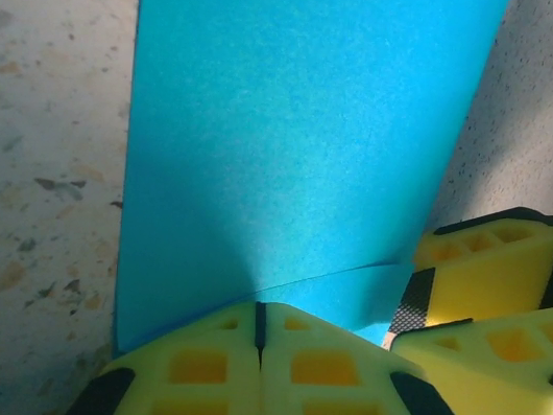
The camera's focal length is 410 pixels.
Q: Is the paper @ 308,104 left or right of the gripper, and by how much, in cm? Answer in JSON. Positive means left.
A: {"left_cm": -0.9}
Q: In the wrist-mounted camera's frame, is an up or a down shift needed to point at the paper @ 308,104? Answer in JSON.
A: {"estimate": "up"}
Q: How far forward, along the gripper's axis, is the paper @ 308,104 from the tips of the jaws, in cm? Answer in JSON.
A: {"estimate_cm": 1.3}
